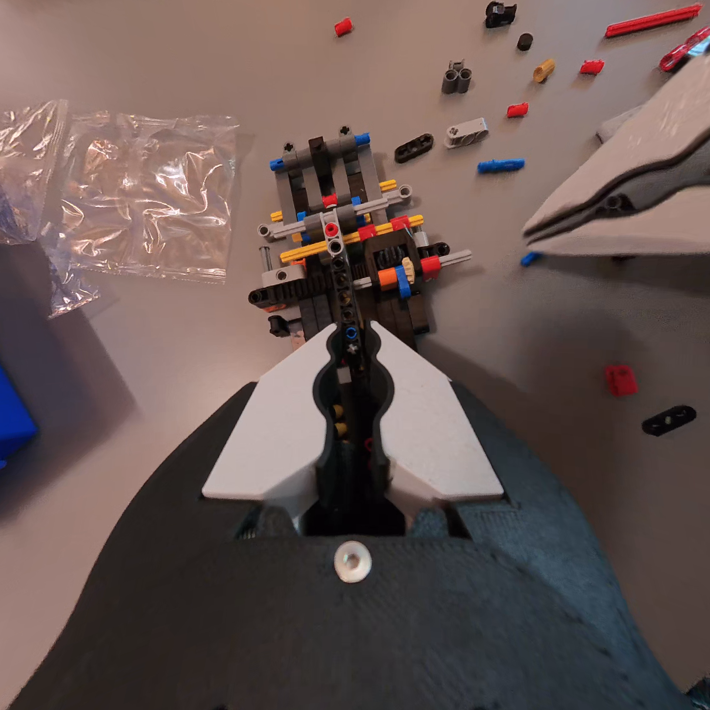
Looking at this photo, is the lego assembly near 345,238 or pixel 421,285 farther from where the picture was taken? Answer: From the camera's viewpoint, the farther of the lego assembly near 345,238 and pixel 421,285 is pixel 421,285.
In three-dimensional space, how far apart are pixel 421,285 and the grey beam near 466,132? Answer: The estimated distance from the grey beam near 466,132 to pixel 421,285 is 0.088 m.
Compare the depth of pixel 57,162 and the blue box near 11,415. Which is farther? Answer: When pixel 57,162 and the blue box near 11,415 are compared by camera distance, the farther is pixel 57,162.
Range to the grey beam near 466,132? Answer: The grey beam near 466,132 has a depth from the camera of 0.164 m.
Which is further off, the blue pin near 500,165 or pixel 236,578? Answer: Measured from the camera, the farther of the blue pin near 500,165 and pixel 236,578 is the blue pin near 500,165.
